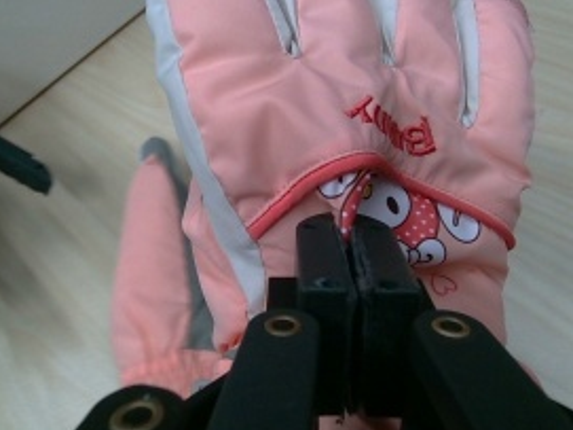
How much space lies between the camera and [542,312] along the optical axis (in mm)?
216

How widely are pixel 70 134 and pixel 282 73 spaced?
285 mm

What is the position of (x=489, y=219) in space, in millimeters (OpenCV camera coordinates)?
(50, 1, 112)

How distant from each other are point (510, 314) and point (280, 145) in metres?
0.171

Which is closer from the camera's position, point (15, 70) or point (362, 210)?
point (362, 210)

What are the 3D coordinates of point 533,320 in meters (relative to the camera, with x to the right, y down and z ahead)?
(0.118, 0.050, 0.215)

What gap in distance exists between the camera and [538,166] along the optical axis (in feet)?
0.824

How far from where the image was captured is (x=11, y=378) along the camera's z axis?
0.840 ft

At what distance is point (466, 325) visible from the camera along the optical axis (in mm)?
70

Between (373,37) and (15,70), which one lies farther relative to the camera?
(15,70)

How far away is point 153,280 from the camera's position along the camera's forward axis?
0.796 feet

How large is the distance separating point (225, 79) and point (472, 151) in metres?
0.064

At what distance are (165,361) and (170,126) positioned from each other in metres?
0.168

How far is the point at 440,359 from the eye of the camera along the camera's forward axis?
0.062m

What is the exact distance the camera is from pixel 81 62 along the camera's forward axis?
0.380m

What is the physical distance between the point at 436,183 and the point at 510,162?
22mm

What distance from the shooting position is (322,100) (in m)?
0.103

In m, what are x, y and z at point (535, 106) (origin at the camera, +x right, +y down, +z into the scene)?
(0.148, -0.064, 0.269)

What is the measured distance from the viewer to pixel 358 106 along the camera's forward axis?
10.3 cm

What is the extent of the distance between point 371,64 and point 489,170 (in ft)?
0.134

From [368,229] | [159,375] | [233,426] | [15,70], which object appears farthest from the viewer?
[15,70]

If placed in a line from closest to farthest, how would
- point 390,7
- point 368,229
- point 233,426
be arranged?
point 233,426 → point 368,229 → point 390,7

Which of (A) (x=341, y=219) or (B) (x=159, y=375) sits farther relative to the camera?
(B) (x=159, y=375)
